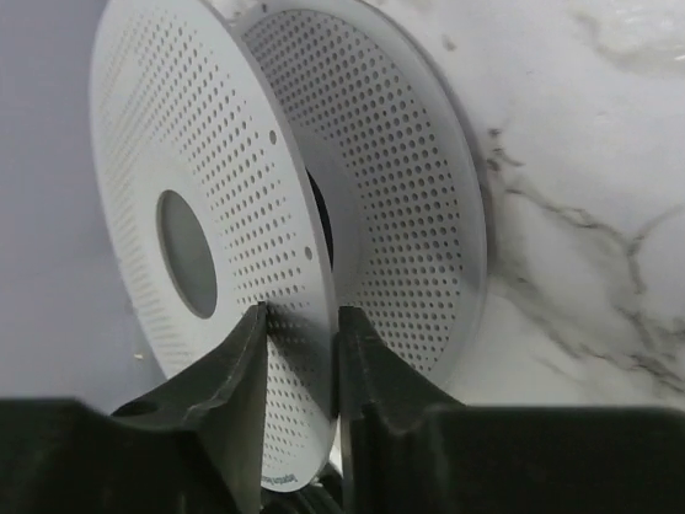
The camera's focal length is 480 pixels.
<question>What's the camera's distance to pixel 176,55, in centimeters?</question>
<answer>14.1</answer>
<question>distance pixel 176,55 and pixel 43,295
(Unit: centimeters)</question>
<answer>36.0</answer>
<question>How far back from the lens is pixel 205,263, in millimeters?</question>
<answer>180</answer>
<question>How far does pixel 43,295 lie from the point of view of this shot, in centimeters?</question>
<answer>41.5</answer>
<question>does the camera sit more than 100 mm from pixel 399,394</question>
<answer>No</answer>
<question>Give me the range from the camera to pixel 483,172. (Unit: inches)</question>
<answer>6.4</answer>
